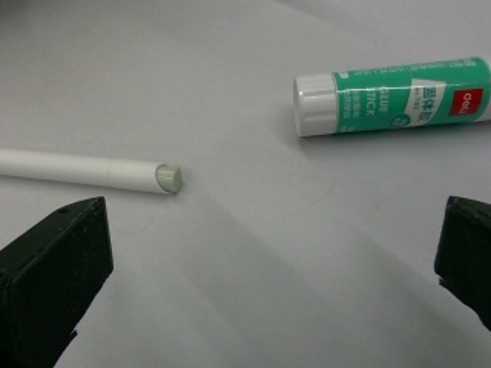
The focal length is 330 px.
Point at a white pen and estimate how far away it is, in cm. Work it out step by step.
Pixel: (48, 167)
Edge pixels: (48, 179), (50, 153)
Size in pixels = sqrt((50 - 48)**2 + (179 - 153)**2) = 26 px
Actual size ~ 1.1 cm
Depth = focal length * actual size / size in pixels = 330 * 1.1 / 26 = 14.0 cm
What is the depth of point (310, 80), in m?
0.13
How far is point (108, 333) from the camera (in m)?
0.12
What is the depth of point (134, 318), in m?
0.12
